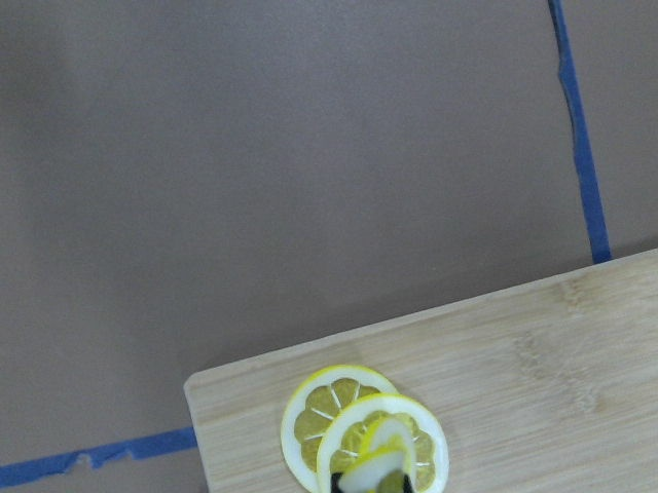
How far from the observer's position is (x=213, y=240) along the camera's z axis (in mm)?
230

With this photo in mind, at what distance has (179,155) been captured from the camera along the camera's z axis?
231 mm

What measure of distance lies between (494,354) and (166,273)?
158 millimetres

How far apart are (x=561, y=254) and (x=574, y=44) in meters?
0.109

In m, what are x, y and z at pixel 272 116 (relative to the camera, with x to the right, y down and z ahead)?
(-0.028, -0.063, 0.234)

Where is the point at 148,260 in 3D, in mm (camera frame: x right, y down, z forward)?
(-87, 7, 228)

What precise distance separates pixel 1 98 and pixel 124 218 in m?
0.082

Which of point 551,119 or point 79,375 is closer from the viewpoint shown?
point 79,375

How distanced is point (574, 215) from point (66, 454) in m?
0.274

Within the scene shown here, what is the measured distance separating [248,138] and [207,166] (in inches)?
0.96

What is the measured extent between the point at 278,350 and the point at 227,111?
118mm

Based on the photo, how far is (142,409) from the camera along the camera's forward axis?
0.737ft

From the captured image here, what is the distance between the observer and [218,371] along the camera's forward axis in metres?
0.212

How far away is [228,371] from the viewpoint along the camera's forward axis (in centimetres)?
21.1

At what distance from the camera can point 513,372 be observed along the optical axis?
21.8 centimetres

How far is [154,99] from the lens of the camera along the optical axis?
0.756 ft

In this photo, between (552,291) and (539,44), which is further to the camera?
(539,44)

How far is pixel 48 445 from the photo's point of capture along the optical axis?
0.221 metres

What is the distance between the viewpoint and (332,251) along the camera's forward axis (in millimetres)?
234

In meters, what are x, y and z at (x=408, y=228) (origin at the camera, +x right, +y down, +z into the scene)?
(0.039, -0.008, 0.237)
